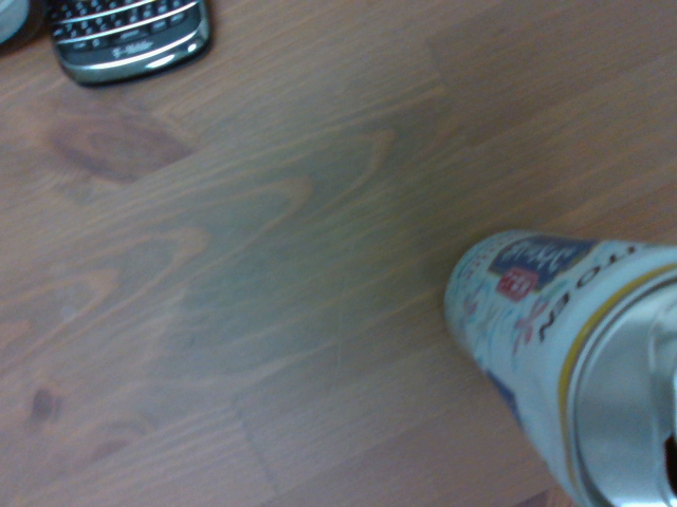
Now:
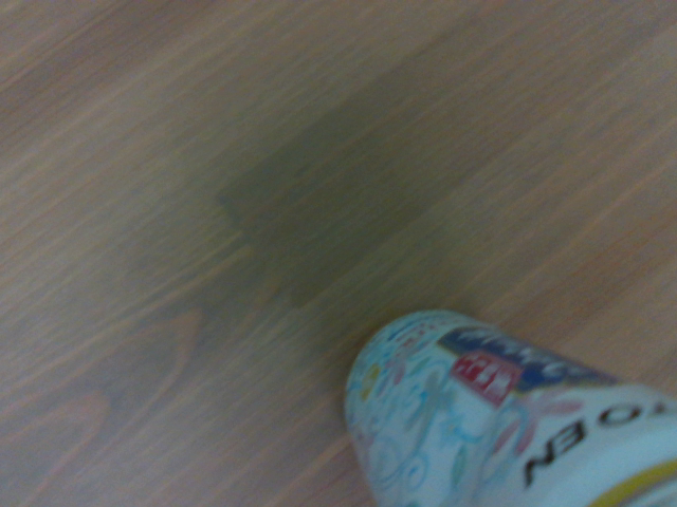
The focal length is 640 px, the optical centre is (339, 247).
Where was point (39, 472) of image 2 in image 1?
[251, 228]
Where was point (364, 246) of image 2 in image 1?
[537, 106]
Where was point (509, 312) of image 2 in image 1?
[649, 187]
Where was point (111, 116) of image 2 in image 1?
out of view
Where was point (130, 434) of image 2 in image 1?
[323, 215]
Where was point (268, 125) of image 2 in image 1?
out of view
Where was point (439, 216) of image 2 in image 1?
[607, 93]
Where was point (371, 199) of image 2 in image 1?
[553, 67]
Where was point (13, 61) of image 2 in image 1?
out of view
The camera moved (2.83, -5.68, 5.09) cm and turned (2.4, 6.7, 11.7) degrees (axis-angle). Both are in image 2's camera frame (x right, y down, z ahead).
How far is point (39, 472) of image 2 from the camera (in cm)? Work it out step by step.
In image 1: (251, 228)
Lens distortion: small
Without the rotation = (251, 228) rotated by (-2.4, -6.7, -11.7) degrees = (174, 281)
Shift in y = 281 − 472 = -191 px
Pixels from centre = 281 − 247 = 34 px
Depth = (focal length × move down − pixels from centre × move ahead) / shift = (640 × (-5.68) − 34 × 5.09) / (-191) = (-3635.2 − 173.06) / (-191) = -3808.26 / (-191) = 19.9 cm
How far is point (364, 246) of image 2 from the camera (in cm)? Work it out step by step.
In image 1: (537, 106)
Lens distortion: small
Without the rotation = (537, 106) rotated by (-2.4, -6.7, -11.7) degrees = (428, 109)
Shift in y = 109 − 246 = -137 px
Pixels from centre = 109 − 247 = -138 px
Depth = (focal length × move down − pixels from centre × move ahead) / shift = (640 × (-5.68) − (-138) × 5.09) / (-137) = (-3635.2 − (-702.42)) / (-137) = -2932.78 / (-137) = 21.4 cm
